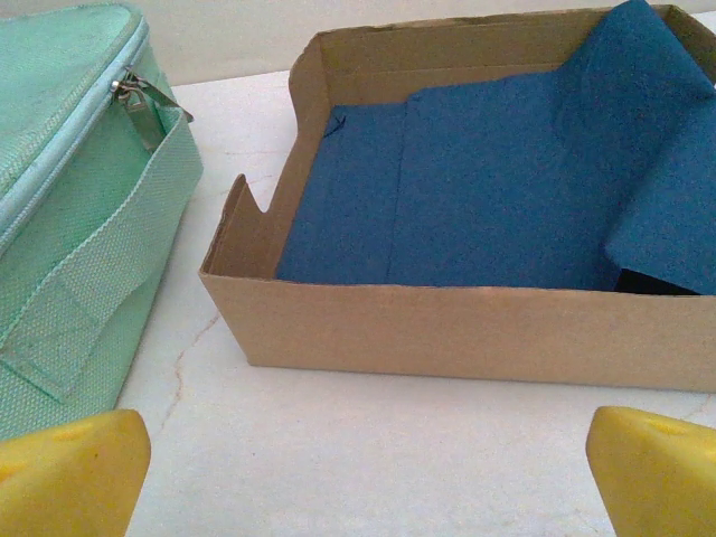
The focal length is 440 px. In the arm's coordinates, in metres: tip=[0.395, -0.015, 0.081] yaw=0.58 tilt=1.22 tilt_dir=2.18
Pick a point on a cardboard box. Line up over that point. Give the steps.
Cardboard box: at (473, 332)
Spot straight below the gripper: (386, 518)
Gap right in the picture: about 0.033 m
Gap up in the picture: about 0.043 m
Picture right, in the arm's axes = (cos(yaw), sin(yaw)) = (cos(0.58), sin(0.58)) = (0.836, 0.548)
Picture up, in the arm's axes = (-sin(yaw), cos(yaw)) = (-0.548, 0.836)
Move = gap right * picture right + gap up * picture up = 0.033 * (0.836, 0.548) + 0.043 * (-0.548, 0.836) = (0.004, 0.054) m
New position = tip + move = (0.395, -0.015) + (0.004, 0.054) = (0.399, 0.039) m
Distance to move = sqrt(0.004^2 + 0.054^2) = 0.054 m
Lined up to begin with (within 0.02 m)? 0.054 >= 0.02, so no
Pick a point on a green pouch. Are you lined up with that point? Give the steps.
Green pouch: at (101, 165)
Spot straight below the gripper: (386, 518)
Gap right in the picture: about -0.105 m
Gap up in the picture: about 0.112 m
Picture right, in the arm's axes = (cos(yaw), sin(yaw)) = (cos(0.58), sin(0.58)) = (0.836, 0.548)
Picture up, in the arm's axes = (-sin(yaw), cos(yaw)) = (-0.548, 0.836)
Move = gap right * picture right + gap up * picture up = -0.105 * (0.836, 0.548) + 0.112 * (-0.548, 0.836) = (-0.149, 0.036) m
New position = tip + move = (0.395, -0.015) + (-0.149, 0.036) = (0.246, 0.021) m
Distance to move = sqrt((-0.149)^2 + 0.036^2) = 0.153 m
Lined up (within 0.02 m)? 0.153 >= 0.02, so no
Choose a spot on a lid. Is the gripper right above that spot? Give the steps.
Lid: at (56, 50)
Spot straight below the gripper: (386, 518)
Gap right in the picture: about -0.149 m
Gap up in the picture: about 0.187 m
Picture right, in the arm's axes = (cos(yaw), sin(yaw)) = (cos(0.58), sin(0.58)) = (0.836, 0.548)
Picture up, in the arm's axes = (-sin(yaw), cos(yaw)) = (-0.548, 0.836)
Move = gap right * picture right + gap up * picture up = -0.149 * (0.836, 0.548) + 0.187 * (-0.548, 0.836) = (-0.227, 0.075) m
New position = tip + move = (0.395, -0.015) + (-0.227, 0.075) = (0.168, 0.060) m
Distance to move = sqrt((-0.227)^2 + 0.075^2) = 0.239 m
Lined up (within 0.02 m)? 0.239 >= 0.02, so no
